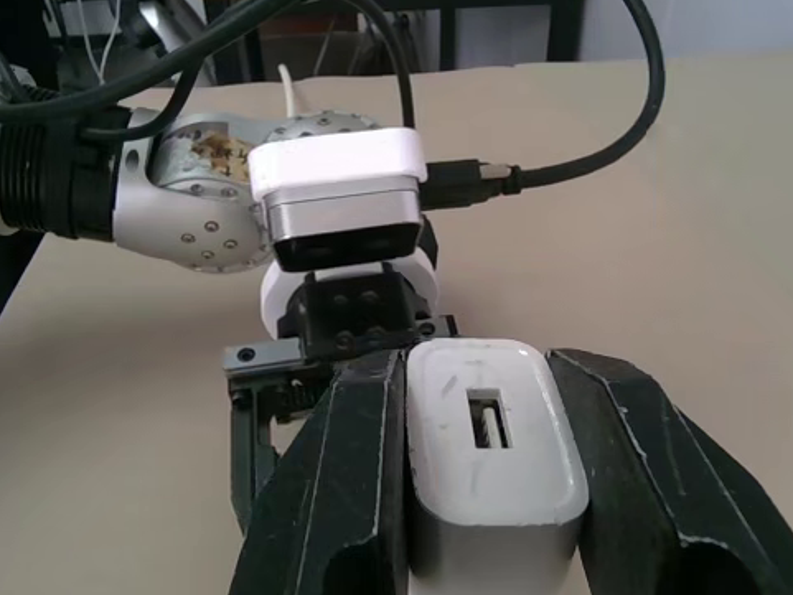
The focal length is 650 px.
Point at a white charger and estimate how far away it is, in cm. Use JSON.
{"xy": [495, 463], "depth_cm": 8.1}
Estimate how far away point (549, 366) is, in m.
0.098
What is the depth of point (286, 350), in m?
0.215
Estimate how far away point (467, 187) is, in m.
0.207
